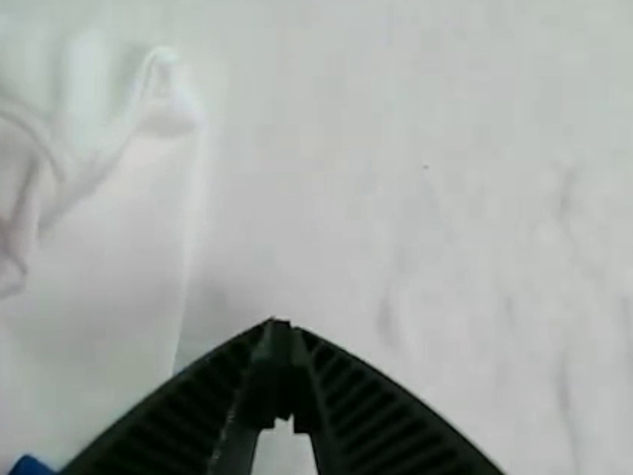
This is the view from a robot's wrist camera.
Q: Is the spot at pixel 602,59 at a shallower depth than the spot at pixel 597,417?
A: No
Q: please estimate depth for the white shirt at 72,229
Round it.
A: 15 cm
Q: Range to the spot at pixel 218,138? Round it.
A: 17 cm
